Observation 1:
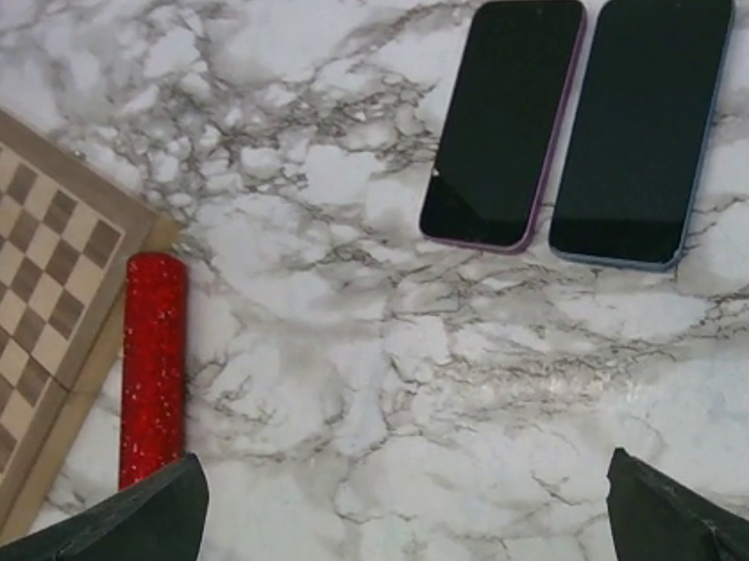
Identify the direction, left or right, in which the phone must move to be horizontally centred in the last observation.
left

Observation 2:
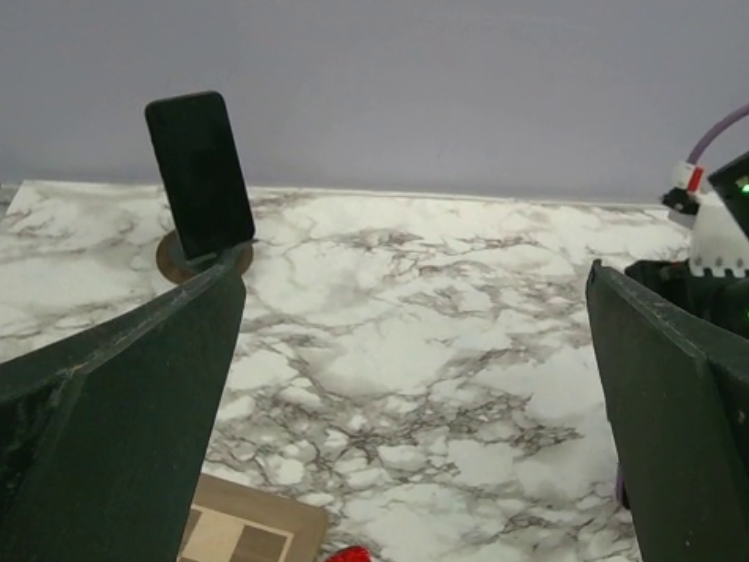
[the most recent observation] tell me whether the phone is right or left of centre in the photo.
left

